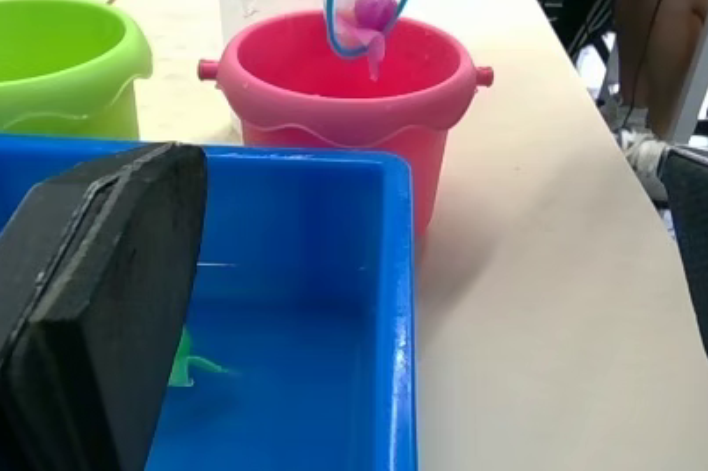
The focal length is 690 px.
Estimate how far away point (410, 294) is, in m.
0.204
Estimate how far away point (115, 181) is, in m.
0.072
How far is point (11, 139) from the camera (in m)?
0.257
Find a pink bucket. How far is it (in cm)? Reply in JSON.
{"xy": [297, 97], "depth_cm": 27.0}
